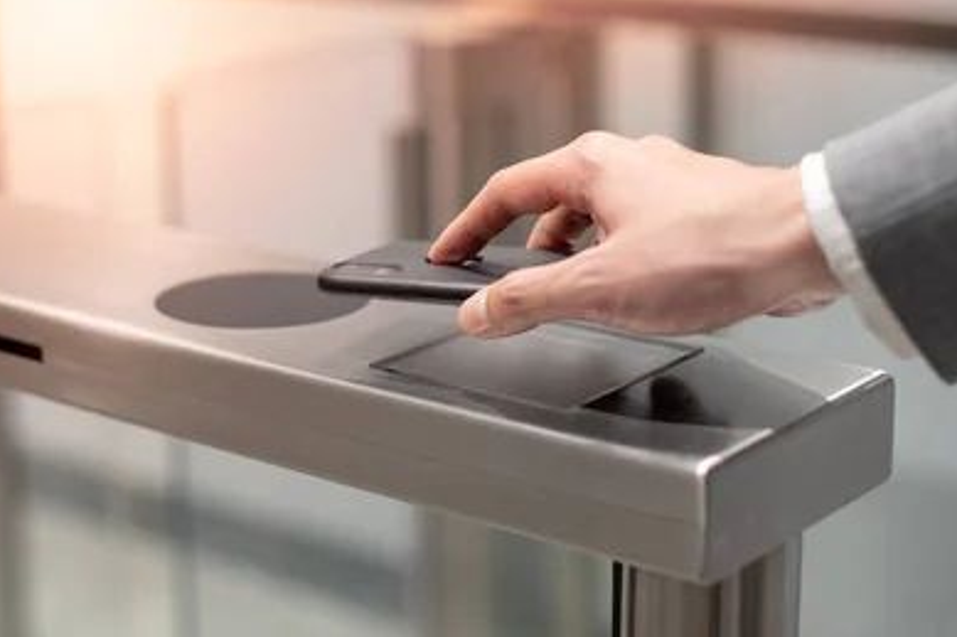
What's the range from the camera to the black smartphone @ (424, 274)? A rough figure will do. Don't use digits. One hundred twenty-six centimetres
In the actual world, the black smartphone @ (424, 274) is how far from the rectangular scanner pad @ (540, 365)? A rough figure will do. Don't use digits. Seven centimetres
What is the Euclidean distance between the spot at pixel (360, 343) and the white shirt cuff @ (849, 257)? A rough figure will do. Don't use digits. Twenty-two centimetres
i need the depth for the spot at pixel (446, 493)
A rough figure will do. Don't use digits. One hundred nineteen centimetres
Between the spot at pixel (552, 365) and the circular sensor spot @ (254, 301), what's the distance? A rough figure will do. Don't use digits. Seventeen centimetres
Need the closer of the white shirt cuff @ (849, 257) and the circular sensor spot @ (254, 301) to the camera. The white shirt cuff
